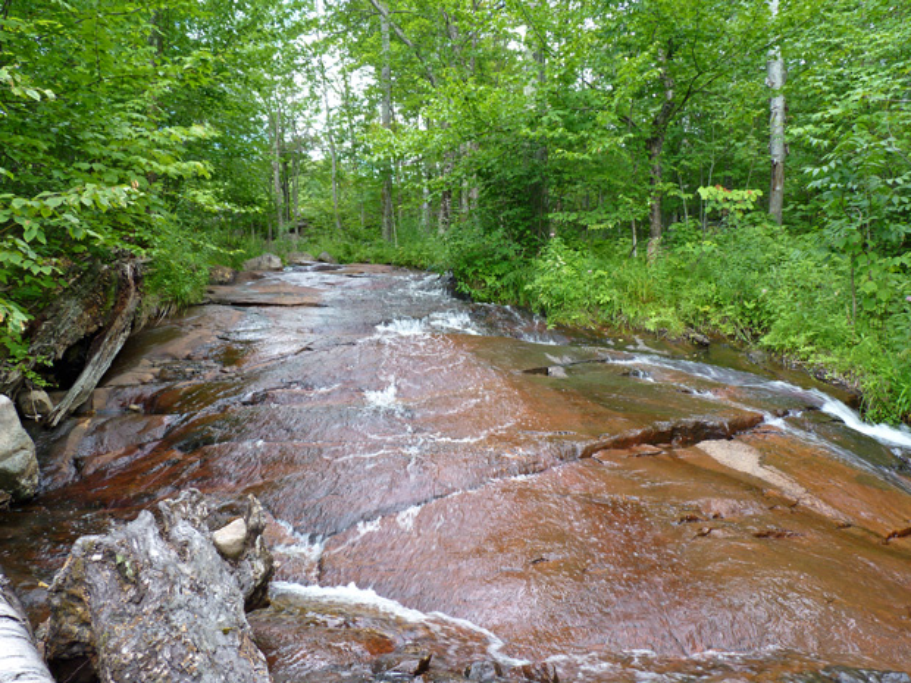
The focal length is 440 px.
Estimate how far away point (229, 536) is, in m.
2.330
